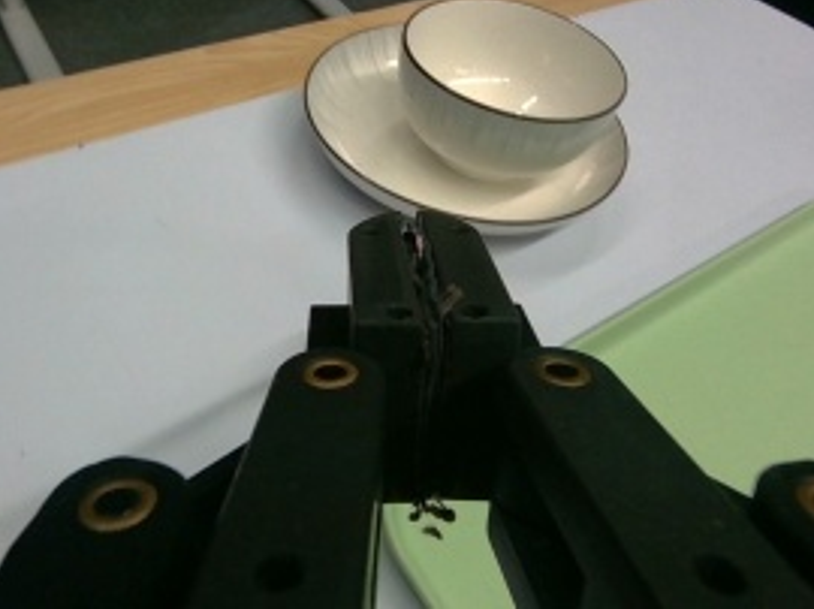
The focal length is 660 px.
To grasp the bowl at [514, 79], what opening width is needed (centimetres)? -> approx. 11.1cm
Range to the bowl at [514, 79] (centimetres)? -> approx. 37.6cm
